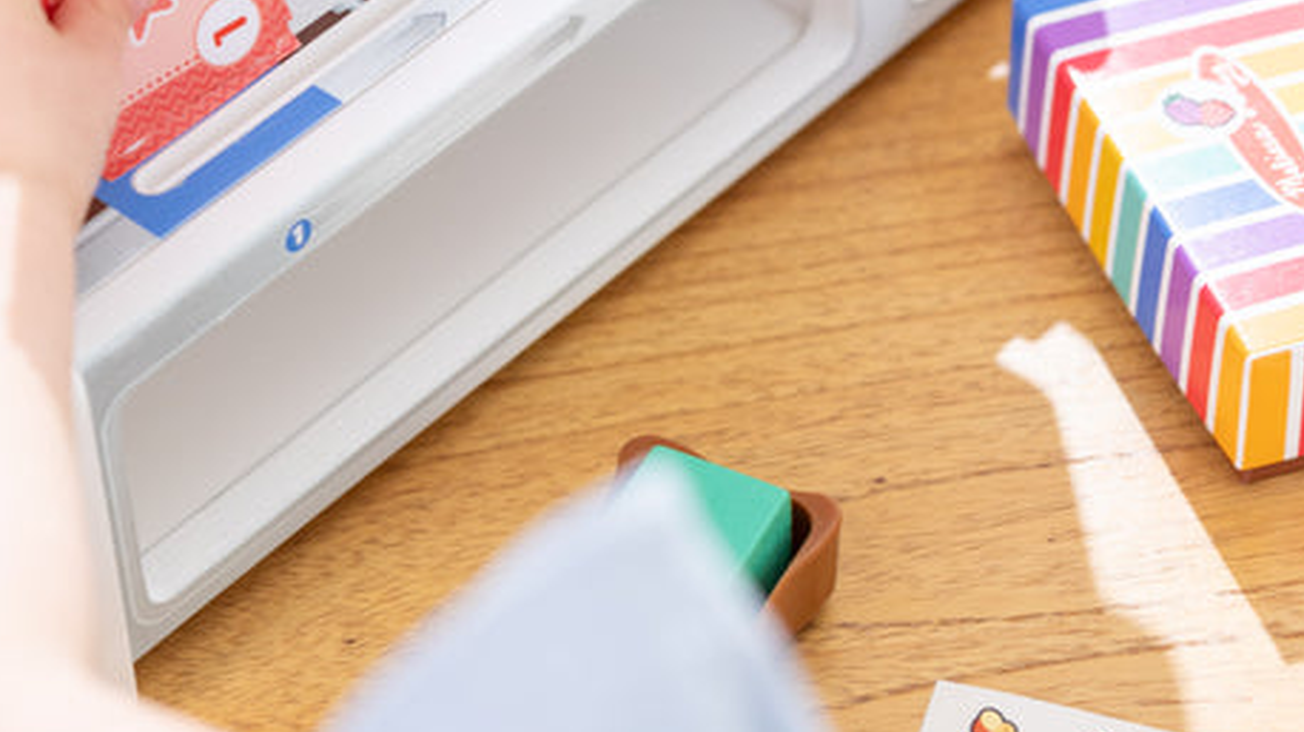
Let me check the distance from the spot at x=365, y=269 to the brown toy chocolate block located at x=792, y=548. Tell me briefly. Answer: 0.126 m or so.
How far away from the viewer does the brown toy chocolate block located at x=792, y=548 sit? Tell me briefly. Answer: Looks like 0.968 m.
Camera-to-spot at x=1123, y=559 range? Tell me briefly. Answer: Looks like 0.982 m.
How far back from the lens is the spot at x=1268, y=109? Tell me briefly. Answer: 1.022 m, roughly.
